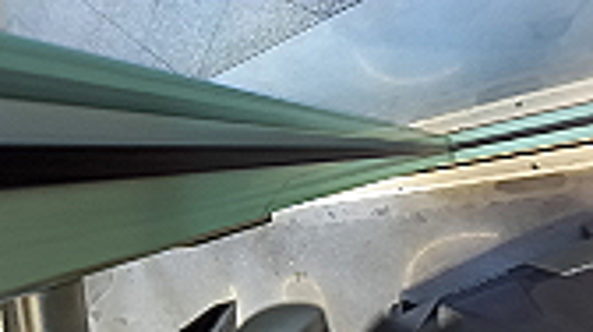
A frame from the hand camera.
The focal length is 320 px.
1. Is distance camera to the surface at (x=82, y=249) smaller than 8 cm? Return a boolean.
false
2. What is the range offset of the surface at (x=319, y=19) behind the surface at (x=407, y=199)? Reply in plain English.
Relative to the surface at (x=407, y=199), the surface at (x=319, y=19) is further back by 16.7 cm.
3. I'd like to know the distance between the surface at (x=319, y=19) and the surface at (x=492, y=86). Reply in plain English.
The segment joining the surface at (x=319, y=19) and the surface at (x=492, y=86) has a length of 64.7 cm.
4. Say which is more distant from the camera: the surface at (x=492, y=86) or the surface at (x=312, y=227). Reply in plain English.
Of the surface at (x=492, y=86) and the surface at (x=312, y=227), the one with the larger depth is the surface at (x=312, y=227).
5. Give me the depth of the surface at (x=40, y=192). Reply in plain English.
The z-distance from the camera to the surface at (x=40, y=192) is 12.4 cm.
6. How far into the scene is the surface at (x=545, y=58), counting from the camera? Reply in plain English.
Seen from the camera, the surface at (x=545, y=58) lies at a depth of 86.0 cm.
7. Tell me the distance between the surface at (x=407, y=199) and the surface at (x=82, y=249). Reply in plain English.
The vector from the surface at (x=407, y=199) to the surface at (x=82, y=249) has a length of 101.2 cm.
